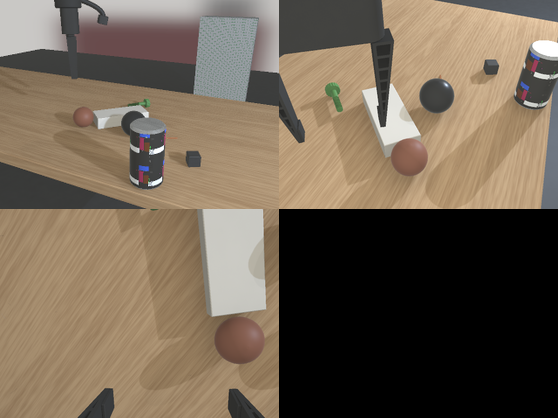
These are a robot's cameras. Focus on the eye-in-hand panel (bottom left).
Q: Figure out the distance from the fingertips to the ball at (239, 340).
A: 10.7 cm
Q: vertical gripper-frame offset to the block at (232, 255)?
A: up: 11.2 cm
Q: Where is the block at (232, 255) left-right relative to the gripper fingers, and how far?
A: right: 6.7 cm
